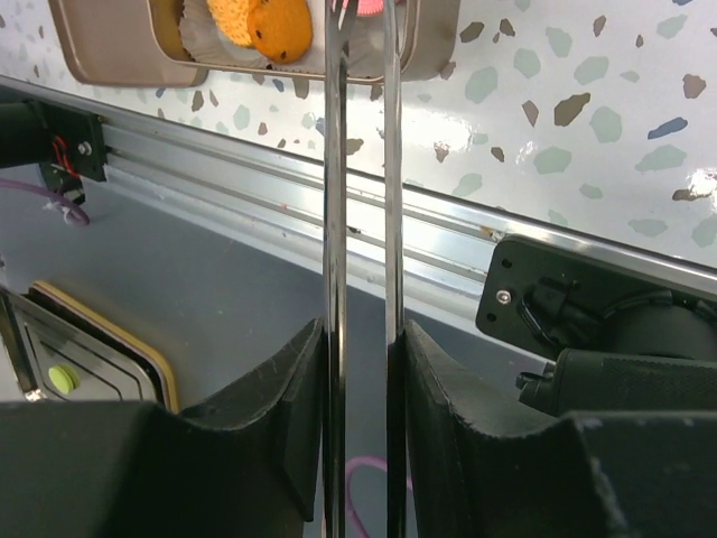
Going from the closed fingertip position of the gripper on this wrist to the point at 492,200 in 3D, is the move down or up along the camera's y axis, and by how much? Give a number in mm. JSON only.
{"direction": "up", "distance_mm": 64}

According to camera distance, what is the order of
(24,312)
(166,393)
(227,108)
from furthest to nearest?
1. (24,312)
2. (166,393)
3. (227,108)

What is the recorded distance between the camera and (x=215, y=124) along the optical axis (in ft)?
1.189

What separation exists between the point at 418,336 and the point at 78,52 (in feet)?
1.550

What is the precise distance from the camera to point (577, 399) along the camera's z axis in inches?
5.90

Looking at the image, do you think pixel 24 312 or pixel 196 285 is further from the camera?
pixel 24 312

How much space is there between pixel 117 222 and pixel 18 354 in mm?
383

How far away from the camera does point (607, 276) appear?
0.245 meters

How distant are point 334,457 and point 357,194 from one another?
22.5cm

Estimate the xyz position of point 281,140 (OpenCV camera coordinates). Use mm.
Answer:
(-65, -103, 334)

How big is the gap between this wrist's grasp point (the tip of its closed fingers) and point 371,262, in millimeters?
185

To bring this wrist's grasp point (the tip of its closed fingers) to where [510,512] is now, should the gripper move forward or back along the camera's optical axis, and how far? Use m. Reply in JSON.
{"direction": "back", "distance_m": 0.102}

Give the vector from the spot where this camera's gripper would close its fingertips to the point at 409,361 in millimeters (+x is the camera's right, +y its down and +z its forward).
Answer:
(12, 4, -36)

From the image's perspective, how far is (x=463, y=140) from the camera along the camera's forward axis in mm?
265

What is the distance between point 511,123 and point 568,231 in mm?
70

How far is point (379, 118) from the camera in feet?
0.941

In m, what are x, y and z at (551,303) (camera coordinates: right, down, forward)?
(0.111, 0.017, 0.266)

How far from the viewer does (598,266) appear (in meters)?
0.249

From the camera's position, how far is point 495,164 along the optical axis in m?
0.260

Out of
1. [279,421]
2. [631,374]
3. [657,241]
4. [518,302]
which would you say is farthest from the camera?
[518,302]

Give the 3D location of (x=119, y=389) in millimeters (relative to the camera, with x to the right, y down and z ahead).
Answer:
(-328, 150, 576)

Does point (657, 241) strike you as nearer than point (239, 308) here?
Yes

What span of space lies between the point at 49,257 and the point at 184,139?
378mm

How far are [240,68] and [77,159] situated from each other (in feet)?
1.007

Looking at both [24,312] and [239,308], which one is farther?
[24,312]

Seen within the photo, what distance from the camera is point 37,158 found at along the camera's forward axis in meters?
0.469

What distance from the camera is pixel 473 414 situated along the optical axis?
0.071 m
